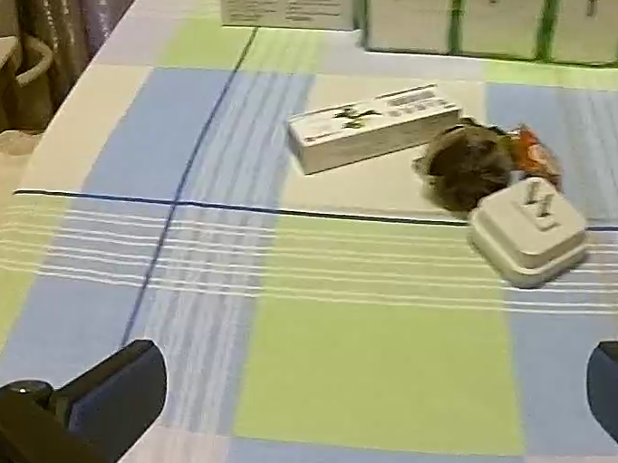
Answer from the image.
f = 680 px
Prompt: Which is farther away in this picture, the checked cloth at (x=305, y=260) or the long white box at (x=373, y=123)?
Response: long white box

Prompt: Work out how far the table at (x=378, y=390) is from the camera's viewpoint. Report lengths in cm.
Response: 35.0

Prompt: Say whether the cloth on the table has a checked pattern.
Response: Yes, the cloth has a checked pattern.

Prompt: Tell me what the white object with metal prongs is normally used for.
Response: It is normally plugged into a wall socket to supply or adapt electrical power.

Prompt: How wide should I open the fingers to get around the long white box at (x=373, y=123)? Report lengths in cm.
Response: 4.3

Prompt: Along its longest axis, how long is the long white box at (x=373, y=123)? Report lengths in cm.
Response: 13.2

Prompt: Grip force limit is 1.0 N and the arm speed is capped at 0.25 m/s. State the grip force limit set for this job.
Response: The grip force limit is 1.0 N.

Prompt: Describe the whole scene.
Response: A table is covered with a checked cloth in blue, green and cream. On it are a long white box, a round brown object, a small orange-red packet and a white plug, with more boxes standing at the back. Dark gripper fingers show at the lower corners.

